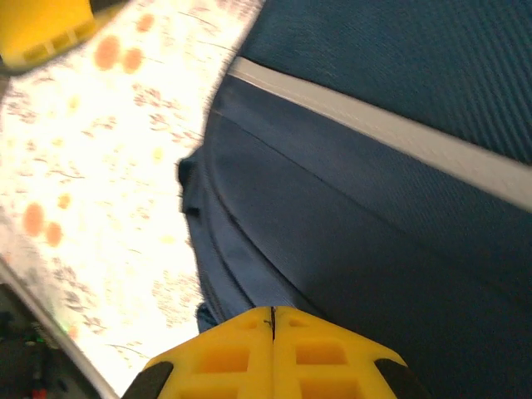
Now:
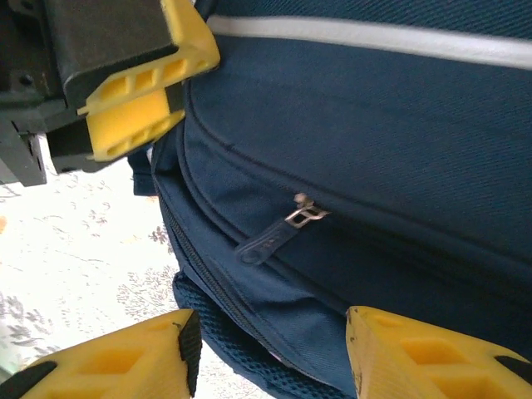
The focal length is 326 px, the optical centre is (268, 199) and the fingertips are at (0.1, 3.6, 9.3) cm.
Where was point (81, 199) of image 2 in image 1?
[131, 192]
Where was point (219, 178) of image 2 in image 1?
[229, 241]
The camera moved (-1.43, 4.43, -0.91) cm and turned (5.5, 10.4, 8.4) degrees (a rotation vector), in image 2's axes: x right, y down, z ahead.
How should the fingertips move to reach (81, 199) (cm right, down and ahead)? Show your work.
In image 1: (131, 192)
Lens distortion: small
With the camera's turn undone = (131, 192) rotated by (-5.5, -10.4, -8.4) degrees = (57, 251)
Shift in y = 251 - 199 = 52 px
Pixels from centre = 251 - 199 = 52 px
Depth = (focal length × move down - pixels from centre × move ahead) / shift = (326 × 4.43 - 52 × (-0.91)) / 52 = (1444.18 - (-47.32)) / 52 = 1491.5 / 52 = 28.7 cm
Right of the camera = (x - centre x) × depth / focal length = (81 - 268) × 28.7 / 326 = -16.5 cm
Down from the camera = (y - centre y) × depth / focal length = (199 - 199) × 28.7 / 326 = 0.0 cm
From the fingertips = (right, down, depth) - fingertips = (-16.5, 0.0, 28.7) - (0.1, 3.6, 9.3) = (-16.6, -3.6, 19.4) cm
Between the fingers? no
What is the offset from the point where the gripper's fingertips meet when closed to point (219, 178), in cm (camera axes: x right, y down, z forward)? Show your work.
In image 1: (229, 241)
Lens distortion: small
With the camera's turn undone = (229, 241) rotated by (-5.5, -10.4, -8.4) degrees = (175, 286)
Shift in y = 286 - 178 = 108 px
Pixels from centre = 286 - 199 = 87 px
Depth = (focal length × move down - pixels from centre × move ahead) / shift = (326 × 4.43 - 87 × (-0.91)) / 108 = (1444.18 - (-79.17)) / 108 = 1523.35 / 108 = 14.1 cm
Right of the camera = (x - centre x) × depth / focal length = (219 - 268) × 14.1 / 326 = -2.1 cm
Down from the camera = (y - centre y) × depth / focal length = (178 - 199) × 14.1 / 326 = -0.9 cm
From the fingertips = (right, down, depth) - fingertips = (-2.1, -0.9, 14.1) - (0.1, 3.6, 9.3) = (-2.2, -4.5, 4.8) cm
Between the fingers? no
